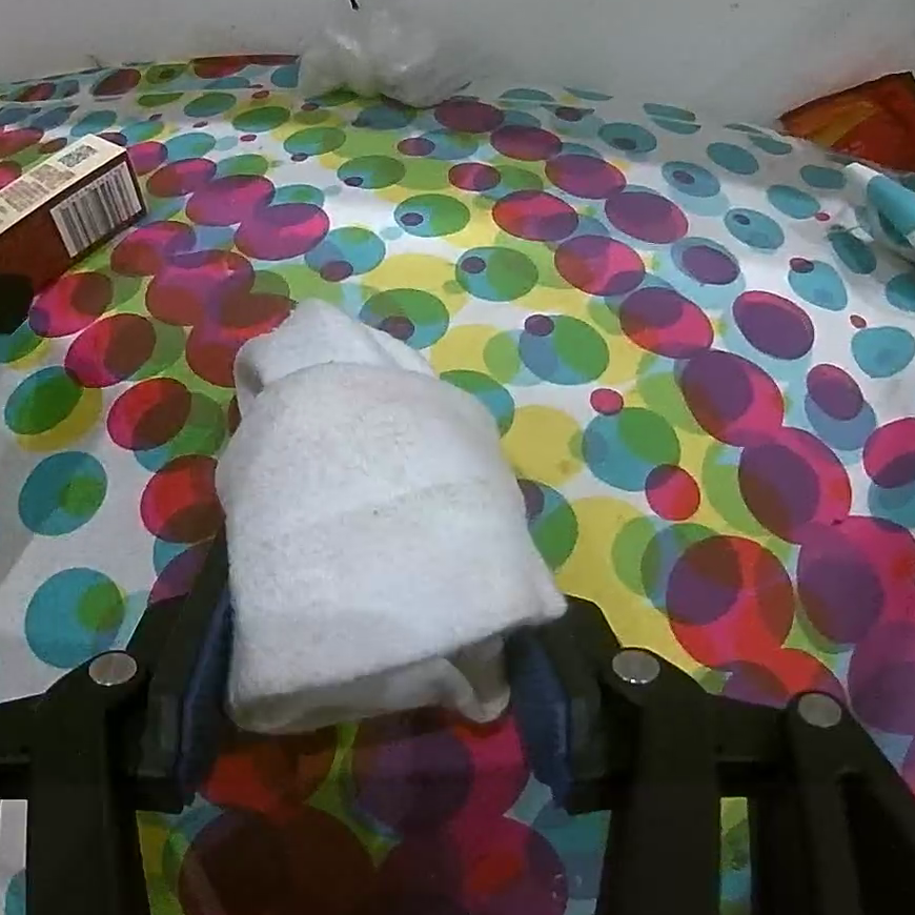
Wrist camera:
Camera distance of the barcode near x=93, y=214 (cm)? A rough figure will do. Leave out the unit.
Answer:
20
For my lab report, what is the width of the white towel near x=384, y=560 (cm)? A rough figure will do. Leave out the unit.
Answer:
4
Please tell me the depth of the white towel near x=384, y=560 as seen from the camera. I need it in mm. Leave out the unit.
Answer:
81
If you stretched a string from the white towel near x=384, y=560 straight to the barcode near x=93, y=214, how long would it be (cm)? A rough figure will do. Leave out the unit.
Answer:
17
